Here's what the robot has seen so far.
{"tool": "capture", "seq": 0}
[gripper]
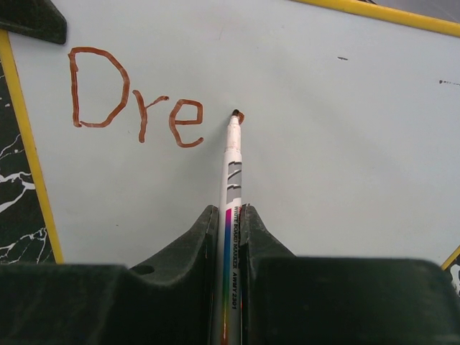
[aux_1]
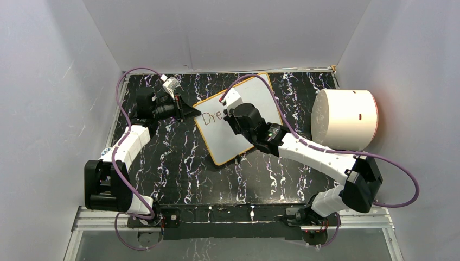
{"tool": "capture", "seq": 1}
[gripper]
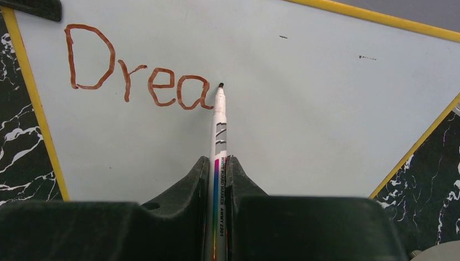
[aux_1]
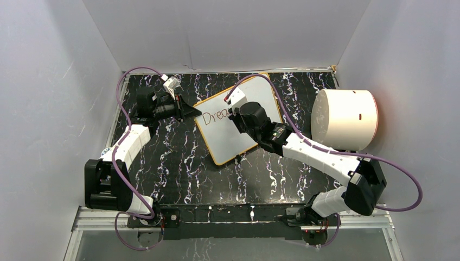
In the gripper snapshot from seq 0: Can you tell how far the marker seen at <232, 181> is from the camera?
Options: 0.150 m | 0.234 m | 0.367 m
0.150 m
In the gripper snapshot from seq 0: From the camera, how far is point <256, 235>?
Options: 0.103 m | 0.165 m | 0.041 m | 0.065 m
0.103 m
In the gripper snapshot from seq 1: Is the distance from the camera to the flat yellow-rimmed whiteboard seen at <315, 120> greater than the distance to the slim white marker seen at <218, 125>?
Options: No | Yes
Yes
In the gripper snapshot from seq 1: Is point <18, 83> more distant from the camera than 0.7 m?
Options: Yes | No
No
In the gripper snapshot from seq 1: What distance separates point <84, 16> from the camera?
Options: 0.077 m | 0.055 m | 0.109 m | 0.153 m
0.153 m
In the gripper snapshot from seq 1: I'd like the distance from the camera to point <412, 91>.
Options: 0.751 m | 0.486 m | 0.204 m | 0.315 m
0.204 m
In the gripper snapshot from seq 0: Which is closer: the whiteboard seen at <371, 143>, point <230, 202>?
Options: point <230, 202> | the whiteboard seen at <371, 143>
point <230, 202>
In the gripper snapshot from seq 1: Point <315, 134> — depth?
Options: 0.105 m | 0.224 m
0.224 m
